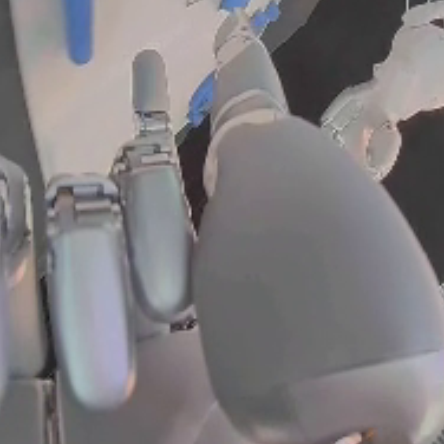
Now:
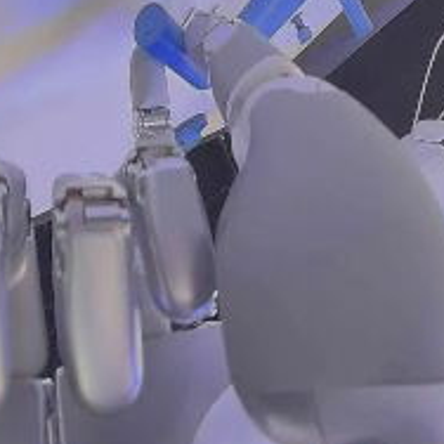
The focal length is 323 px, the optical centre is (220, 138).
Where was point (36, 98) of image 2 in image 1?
[86, 99]
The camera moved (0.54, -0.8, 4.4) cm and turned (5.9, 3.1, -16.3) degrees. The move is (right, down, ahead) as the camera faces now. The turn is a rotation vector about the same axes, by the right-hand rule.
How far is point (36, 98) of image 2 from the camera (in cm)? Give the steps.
Match in image 1: (86, 99)
Lens distortion: too large to triangulate
Depth by eye: about 15.6 cm
